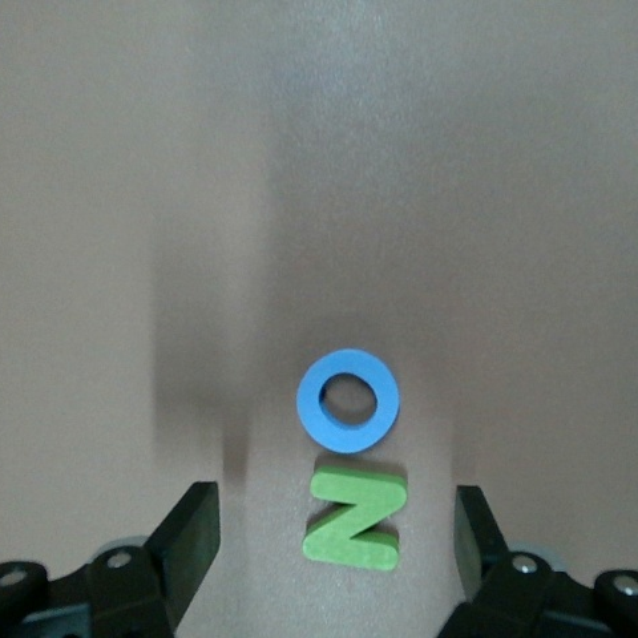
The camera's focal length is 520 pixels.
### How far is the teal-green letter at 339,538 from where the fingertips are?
0.007 m

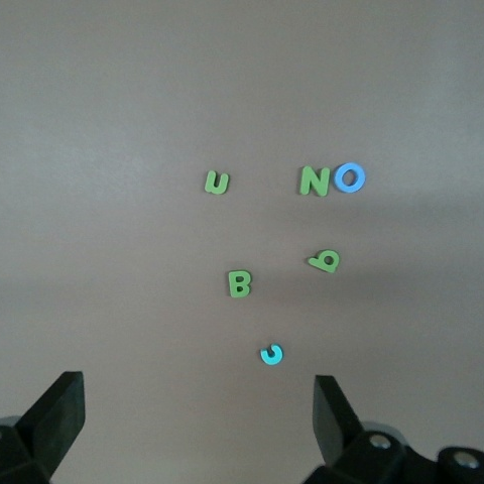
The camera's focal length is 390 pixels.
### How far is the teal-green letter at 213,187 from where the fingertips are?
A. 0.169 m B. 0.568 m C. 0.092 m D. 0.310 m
D.

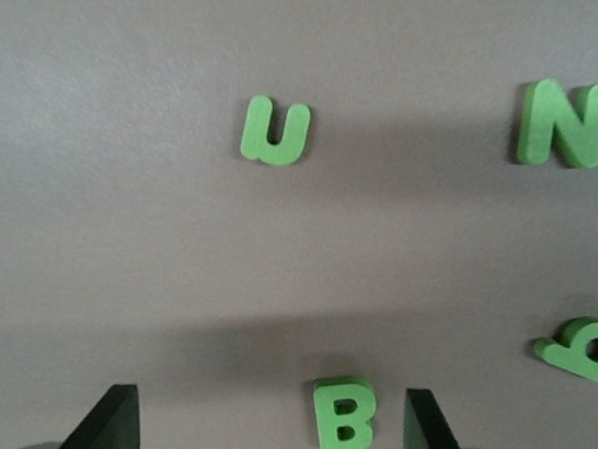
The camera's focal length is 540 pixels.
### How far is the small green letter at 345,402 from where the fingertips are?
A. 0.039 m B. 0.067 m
B.

